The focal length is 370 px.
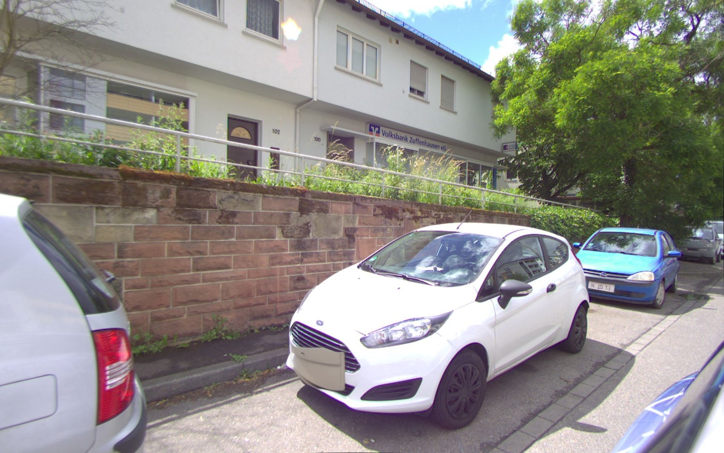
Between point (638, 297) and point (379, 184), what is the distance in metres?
5.22

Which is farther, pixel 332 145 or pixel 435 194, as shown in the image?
pixel 332 145

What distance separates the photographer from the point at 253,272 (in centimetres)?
429

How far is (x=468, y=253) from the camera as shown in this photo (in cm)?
469

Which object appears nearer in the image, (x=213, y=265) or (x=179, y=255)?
(x=179, y=255)

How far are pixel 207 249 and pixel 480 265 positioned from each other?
11.8 ft

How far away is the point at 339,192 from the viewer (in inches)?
200

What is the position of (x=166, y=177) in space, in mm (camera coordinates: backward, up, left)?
(-3660, 419, 1862)

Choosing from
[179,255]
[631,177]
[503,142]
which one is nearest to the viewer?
[179,255]

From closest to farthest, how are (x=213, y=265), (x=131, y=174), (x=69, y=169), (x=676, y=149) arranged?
(x=69, y=169) < (x=131, y=174) < (x=213, y=265) < (x=676, y=149)

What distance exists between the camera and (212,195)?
13.0ft

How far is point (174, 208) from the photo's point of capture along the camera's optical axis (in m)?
3.71

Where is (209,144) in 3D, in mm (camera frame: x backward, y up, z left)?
(-9875, 1963, 3888)

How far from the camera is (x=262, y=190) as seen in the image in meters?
4.35

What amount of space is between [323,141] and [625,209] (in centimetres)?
1103

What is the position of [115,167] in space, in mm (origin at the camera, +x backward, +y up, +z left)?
(-3373, 474, 2178)

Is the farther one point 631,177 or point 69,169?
point 631,177

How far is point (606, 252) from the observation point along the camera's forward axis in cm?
762

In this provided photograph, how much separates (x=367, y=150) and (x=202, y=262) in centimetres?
1051

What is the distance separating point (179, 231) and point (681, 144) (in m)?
13.6

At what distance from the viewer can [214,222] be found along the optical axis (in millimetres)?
4010

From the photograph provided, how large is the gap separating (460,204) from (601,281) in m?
3.01

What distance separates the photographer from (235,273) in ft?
13.6
